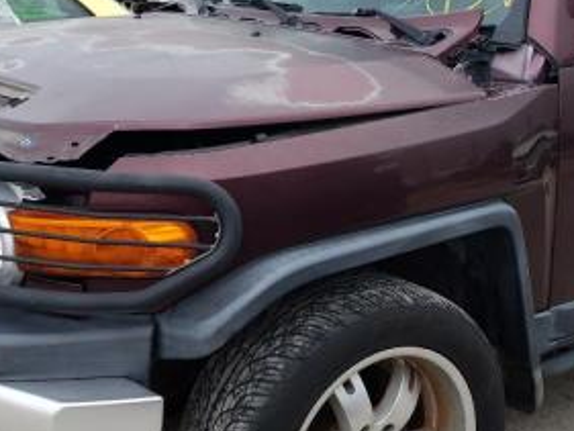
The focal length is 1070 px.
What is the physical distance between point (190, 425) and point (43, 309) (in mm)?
463

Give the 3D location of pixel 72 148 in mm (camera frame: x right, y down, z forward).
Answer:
(-462, -145, 2373)

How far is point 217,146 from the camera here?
247 cm

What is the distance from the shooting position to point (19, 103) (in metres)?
2.62

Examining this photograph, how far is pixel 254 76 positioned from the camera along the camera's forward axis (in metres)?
2.68

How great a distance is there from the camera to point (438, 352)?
105 inches

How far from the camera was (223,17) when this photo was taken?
3.66 meters

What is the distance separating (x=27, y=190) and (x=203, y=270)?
0.47 meters

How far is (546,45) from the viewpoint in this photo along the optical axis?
2.88m

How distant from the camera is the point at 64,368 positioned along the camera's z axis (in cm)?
231

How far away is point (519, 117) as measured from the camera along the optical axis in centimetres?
280

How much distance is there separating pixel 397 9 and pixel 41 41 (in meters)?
1.04

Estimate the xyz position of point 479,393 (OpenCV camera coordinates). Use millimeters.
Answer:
(506, 469, 2789)

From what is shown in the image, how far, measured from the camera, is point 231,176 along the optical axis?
7.71 feet

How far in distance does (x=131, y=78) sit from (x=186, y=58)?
0.82ft

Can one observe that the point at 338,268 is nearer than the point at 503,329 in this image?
Yes

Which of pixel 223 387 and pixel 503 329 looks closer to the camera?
pixel 223 387

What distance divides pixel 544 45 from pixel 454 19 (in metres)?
0.27

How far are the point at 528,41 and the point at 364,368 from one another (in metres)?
1.01

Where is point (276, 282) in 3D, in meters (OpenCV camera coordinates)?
(-0.02, 0.15, 2.36)
